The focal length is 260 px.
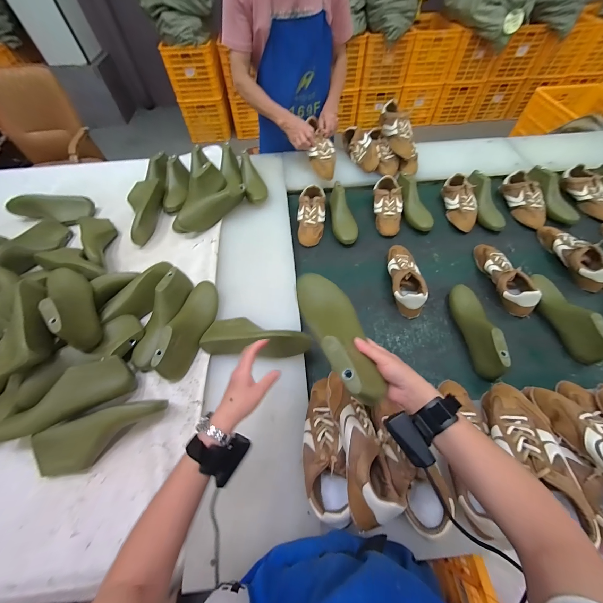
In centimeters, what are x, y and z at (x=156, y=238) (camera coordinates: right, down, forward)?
(-49.2, -21.3, 87.5)

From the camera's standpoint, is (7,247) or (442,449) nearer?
(442,449)

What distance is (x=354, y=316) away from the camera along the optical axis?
0.455 metres

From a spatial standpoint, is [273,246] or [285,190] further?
[285,190]

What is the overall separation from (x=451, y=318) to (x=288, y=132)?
34.78 inches

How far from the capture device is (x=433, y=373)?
658mm

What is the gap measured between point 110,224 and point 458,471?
114.0cm

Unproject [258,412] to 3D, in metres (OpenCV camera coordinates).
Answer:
(-0.094, 0.241, 0.563)

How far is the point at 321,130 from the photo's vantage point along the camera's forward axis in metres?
0.980

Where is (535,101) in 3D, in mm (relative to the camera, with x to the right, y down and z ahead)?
(1432, -1221, 1577)

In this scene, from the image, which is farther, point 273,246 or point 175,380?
point 273,246

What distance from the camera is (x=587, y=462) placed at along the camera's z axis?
461mm

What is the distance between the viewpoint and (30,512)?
0.478 metres

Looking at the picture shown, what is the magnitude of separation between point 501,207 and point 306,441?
41.96 inches

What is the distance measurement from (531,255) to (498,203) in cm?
23.8

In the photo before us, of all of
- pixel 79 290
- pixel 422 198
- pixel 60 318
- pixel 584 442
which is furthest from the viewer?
pixel 422 198

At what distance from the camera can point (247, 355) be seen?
1.394 feet

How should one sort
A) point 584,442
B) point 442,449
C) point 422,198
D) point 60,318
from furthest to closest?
point 422,198
point 60,318
point 584,442
point 442,449

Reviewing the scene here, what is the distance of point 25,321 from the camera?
1.768 feet

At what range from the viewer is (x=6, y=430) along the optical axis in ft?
1.616

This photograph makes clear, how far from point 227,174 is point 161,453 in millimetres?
908

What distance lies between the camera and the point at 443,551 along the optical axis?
0.437m

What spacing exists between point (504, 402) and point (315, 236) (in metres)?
0.667
